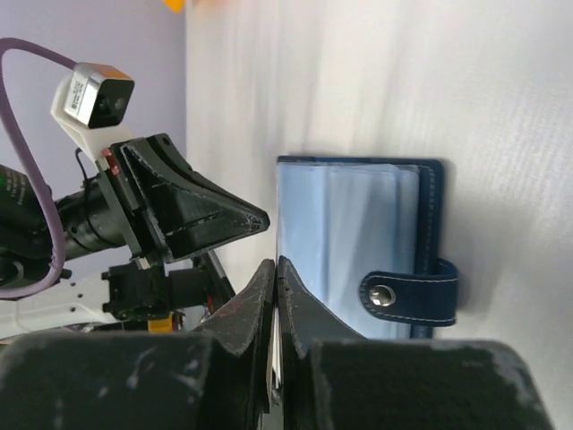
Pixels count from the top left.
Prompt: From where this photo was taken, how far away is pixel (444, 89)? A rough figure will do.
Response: 14 cm

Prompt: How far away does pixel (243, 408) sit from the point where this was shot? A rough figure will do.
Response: 5 cm

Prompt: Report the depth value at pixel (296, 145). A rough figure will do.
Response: 27 cm

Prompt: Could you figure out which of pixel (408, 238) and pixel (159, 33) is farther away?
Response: pixel (159, 33)

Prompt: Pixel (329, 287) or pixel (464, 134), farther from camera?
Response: pixel (329, 287)

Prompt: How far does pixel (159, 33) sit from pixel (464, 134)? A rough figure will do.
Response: 70 cm

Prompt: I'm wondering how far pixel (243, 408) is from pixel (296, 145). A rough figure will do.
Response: 23 cm

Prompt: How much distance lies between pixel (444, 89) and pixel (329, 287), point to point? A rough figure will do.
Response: 13 cm

